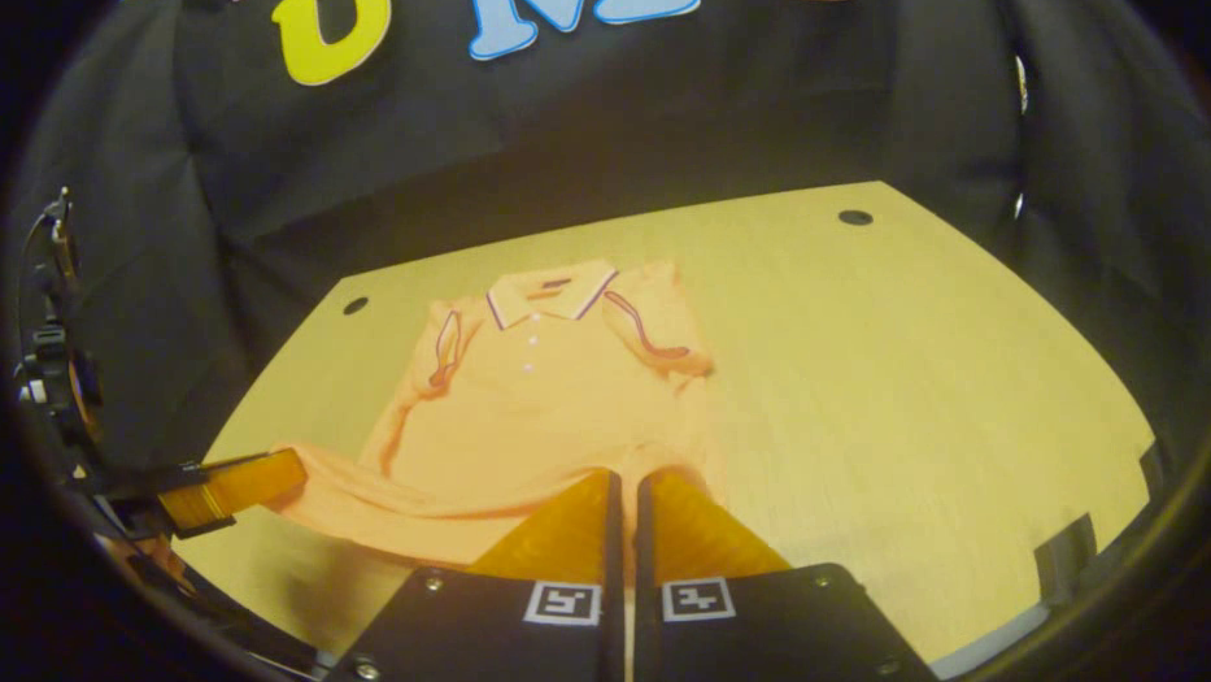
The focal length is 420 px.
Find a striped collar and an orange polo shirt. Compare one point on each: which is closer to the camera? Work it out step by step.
Striped collar: at (556, 291), depth ≈ 52.9 cm
Orange polo shirt: at (550, 389), depth ≈ 38.1 cm
Depths: 38.1 < 52.9
Answer: orange polo shirt
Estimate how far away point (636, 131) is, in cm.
59.5
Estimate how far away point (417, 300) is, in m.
0.588
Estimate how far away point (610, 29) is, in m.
0.481
